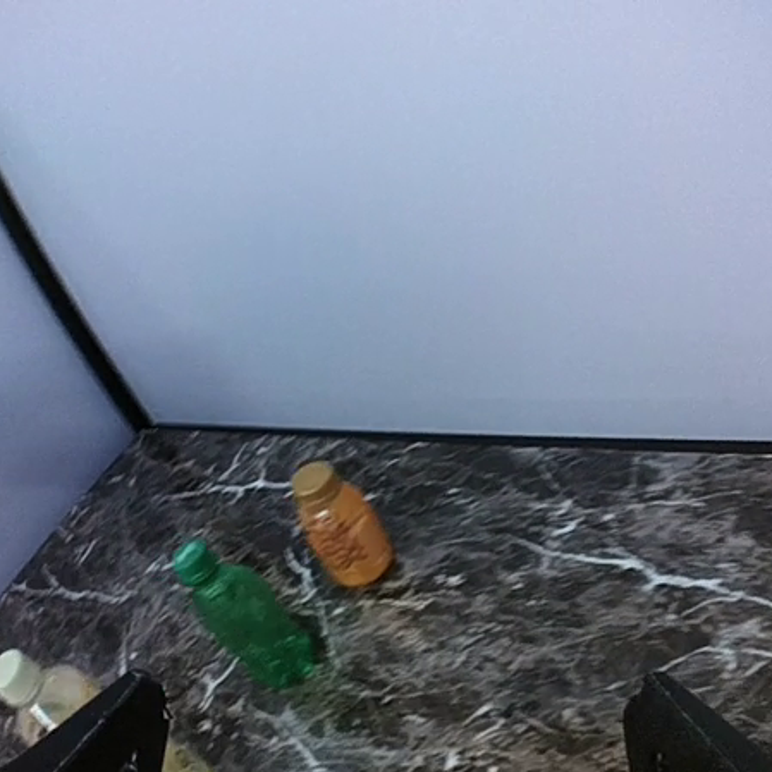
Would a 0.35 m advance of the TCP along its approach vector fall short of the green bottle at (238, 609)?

no

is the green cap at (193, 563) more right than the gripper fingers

no

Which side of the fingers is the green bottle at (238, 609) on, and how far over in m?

left by 0.117 m

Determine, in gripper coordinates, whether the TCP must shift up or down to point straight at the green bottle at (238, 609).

down

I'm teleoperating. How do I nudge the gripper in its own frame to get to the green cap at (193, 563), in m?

left by 0.141 m, down by 0.170 m and forward by 0.237 m

